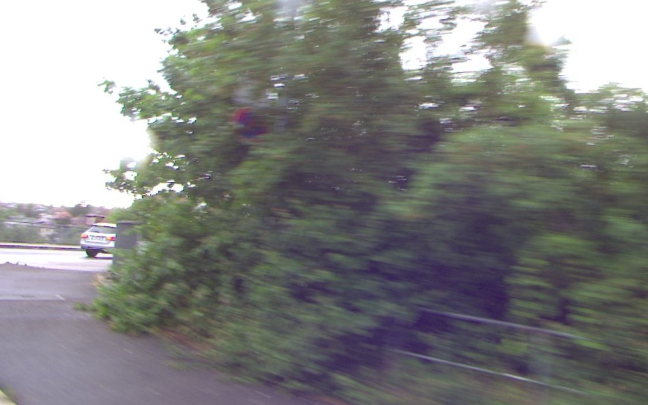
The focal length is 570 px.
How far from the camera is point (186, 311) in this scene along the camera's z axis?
7.67 metres

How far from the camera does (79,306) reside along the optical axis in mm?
8024

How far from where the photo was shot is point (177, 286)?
776 cm

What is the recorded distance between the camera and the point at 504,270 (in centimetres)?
514

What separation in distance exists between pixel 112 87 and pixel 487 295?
5.81 meters

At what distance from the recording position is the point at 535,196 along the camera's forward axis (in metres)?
4.55

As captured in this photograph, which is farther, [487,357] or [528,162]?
[487,357]

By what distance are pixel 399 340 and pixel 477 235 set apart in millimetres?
1306

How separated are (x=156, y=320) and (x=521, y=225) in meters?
4.71

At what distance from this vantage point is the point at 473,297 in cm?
551

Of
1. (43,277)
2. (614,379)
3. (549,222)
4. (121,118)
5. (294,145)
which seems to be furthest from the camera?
(43,277)

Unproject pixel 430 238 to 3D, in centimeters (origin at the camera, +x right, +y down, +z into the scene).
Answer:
(105, 34, 555)

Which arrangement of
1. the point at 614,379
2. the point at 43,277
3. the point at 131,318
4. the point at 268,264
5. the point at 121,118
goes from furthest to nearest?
1. the point at 43,277
2. the point at 121,118
3. the point at 131,318
4. the point at 268,264
5. the point at 614,379

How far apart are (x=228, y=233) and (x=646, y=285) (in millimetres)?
5185

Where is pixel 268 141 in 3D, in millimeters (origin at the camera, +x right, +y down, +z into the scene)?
(-563, -609, 6287)

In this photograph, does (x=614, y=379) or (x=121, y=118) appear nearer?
(x=614, y=379)

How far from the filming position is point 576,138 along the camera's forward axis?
4.46 meters

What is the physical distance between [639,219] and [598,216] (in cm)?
35

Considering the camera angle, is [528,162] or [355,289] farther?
[355,289]

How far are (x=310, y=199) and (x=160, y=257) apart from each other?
2.52 m

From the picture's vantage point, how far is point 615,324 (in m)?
3.88

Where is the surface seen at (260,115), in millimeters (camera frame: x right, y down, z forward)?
(-708, -961, 6962)

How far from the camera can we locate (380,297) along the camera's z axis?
5522 mm
